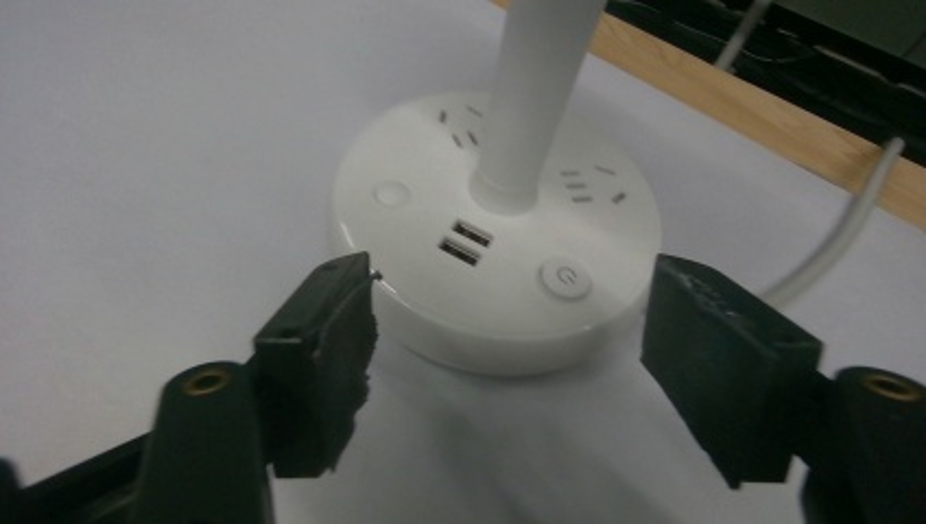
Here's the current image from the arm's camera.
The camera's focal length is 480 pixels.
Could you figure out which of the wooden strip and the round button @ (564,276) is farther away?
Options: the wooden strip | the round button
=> the wooden strip
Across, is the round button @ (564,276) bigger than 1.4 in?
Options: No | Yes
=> No
